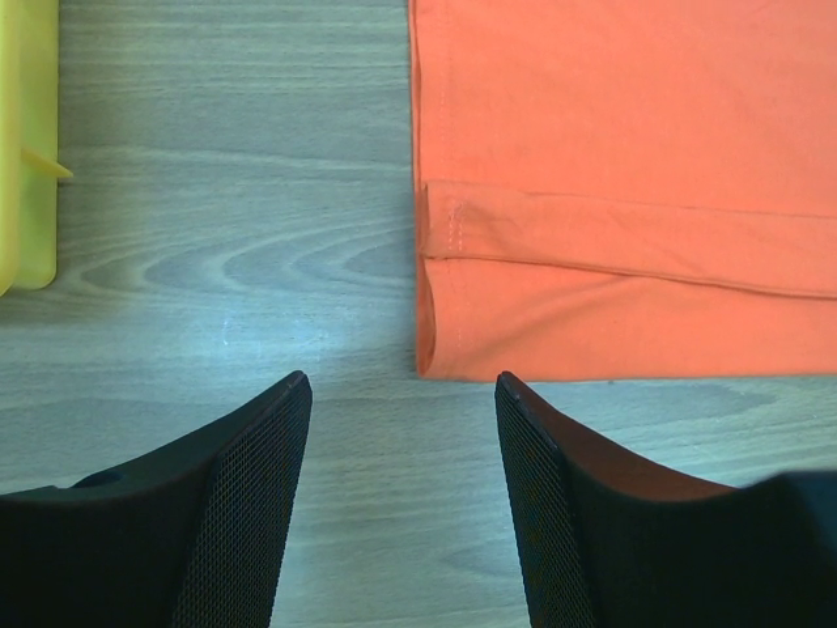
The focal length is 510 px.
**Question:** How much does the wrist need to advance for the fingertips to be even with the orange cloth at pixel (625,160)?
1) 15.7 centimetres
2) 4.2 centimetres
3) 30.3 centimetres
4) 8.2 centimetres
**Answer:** 1

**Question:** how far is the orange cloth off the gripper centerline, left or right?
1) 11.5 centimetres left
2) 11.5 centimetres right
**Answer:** 2

